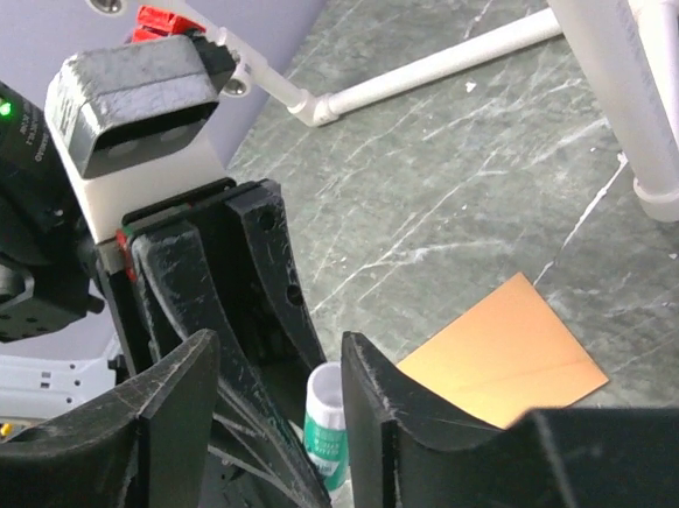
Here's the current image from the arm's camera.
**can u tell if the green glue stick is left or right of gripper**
Right, no doubt.

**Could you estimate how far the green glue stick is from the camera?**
I'd estimate 6.9 inches.

